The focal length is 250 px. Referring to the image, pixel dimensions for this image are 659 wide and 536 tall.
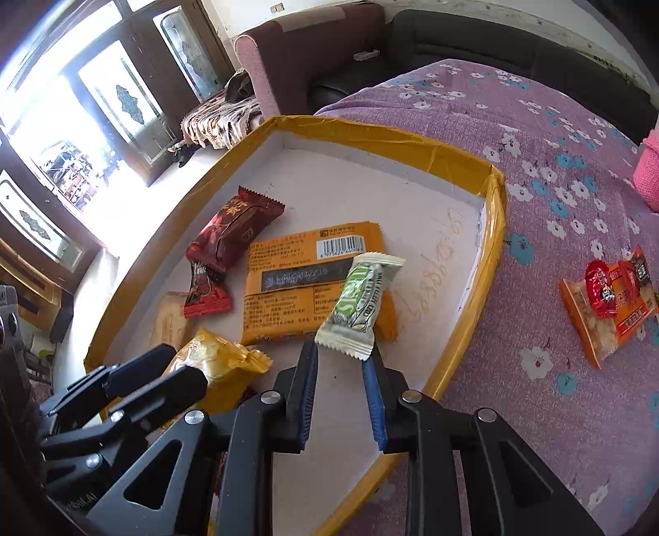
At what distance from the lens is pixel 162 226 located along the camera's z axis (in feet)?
0.582

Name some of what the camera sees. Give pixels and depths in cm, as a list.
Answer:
- flat orange packet (288, 284): 15.2 cm
- cloth (535, 173): 17.8 cm
- green-and-white candy packet (360, 305): 12.4 cm
- shallow yellow-rimmed cardboard tray (492, 230): 12.5 cm

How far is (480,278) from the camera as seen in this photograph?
115 mm

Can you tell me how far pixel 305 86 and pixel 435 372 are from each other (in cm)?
137.6

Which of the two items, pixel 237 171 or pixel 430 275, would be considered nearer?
pixel 430 275

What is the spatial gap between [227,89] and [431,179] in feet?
7.188

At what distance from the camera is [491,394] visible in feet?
0.391

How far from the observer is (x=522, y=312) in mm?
135

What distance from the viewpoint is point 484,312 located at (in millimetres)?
143

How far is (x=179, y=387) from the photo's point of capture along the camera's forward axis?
9.2 centimetres

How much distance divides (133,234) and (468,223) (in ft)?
8.274

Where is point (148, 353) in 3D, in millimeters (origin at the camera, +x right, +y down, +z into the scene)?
(-123, 45, 127)

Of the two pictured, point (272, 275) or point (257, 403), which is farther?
point (272, 275)

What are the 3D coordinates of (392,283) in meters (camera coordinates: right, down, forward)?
(0.036, 0.000, 0.161)

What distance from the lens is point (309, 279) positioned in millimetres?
151

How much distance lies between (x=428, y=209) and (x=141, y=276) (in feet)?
0.816

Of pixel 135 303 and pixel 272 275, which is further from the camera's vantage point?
pixel 135 303

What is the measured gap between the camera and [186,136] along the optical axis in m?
1.891
